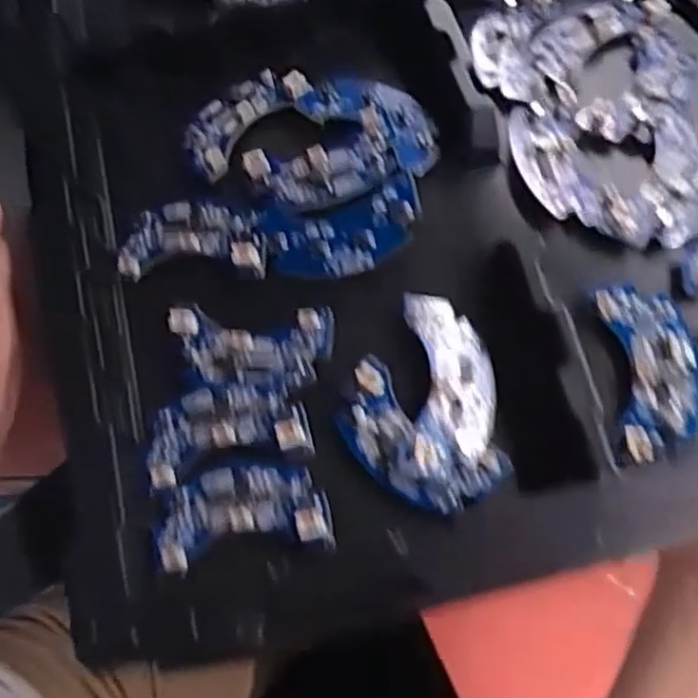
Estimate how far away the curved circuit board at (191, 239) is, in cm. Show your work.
Opposite edges: (118, 249), (266, 247)
Actual size ≈ 6.1 cm
Size in the image = √((266 − 118)² + (249 − 247)²) = 148 px
Focal length ≈ 690 px
Distance = focal length × actual size ÷ size in the image = 690 × 6.1 ÷ 148 = 28.4 cm
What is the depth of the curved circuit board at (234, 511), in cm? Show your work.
Opposite edges: (154, 534), (329, 502)
Actual size ≈ 6.4 cm
Size in the image = √((329 − 154)² + (534 − 502)²) = 178 px
Distance = focal length × actual size ÷ size in the image = 690 × 6.4 ÷ 178 = 24.8 cm
